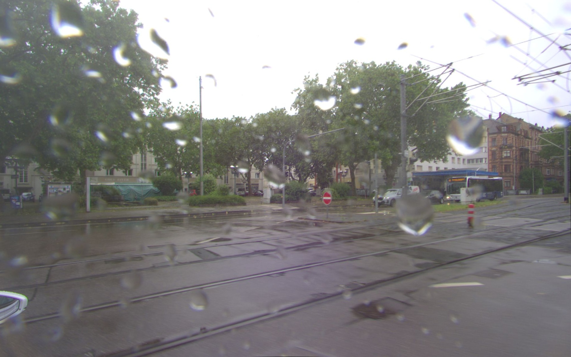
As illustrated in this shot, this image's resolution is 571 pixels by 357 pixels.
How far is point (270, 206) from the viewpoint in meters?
27.7

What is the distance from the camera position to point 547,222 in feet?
41.4

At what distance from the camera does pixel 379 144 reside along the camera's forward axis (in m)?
39.4

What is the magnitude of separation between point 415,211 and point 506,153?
7595cm

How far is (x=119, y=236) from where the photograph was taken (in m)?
9.68

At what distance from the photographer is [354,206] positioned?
29987mm

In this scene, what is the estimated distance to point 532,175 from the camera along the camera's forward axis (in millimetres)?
70902

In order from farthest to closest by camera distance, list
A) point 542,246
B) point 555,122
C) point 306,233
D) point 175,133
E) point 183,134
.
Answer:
point 555,122 > point 175,133 > point 183,134 > point 306,233 > point 542,246

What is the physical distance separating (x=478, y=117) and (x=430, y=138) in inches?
240

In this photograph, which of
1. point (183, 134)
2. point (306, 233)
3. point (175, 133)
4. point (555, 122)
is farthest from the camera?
point (555, 122)

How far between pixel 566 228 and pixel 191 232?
1378 centimetres

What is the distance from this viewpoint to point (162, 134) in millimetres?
50851

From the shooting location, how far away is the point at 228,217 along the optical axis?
88.7 ft

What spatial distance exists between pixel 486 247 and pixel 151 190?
42.8m

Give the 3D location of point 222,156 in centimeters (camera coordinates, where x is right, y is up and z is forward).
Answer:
(-1306, 532, 5994)

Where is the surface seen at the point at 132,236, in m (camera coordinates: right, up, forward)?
(-5.01, -1.65, 9.54)

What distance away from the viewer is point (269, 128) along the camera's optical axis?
6097 centimetres

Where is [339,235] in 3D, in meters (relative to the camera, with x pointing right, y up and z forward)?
(1.68, -1.56, 9.18)

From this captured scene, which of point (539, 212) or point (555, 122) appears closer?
point (539, 212)

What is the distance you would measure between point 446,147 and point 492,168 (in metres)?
50.3

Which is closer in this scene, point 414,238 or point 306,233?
point 414,238

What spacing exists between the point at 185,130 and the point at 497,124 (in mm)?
80884

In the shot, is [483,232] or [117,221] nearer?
[483,232]
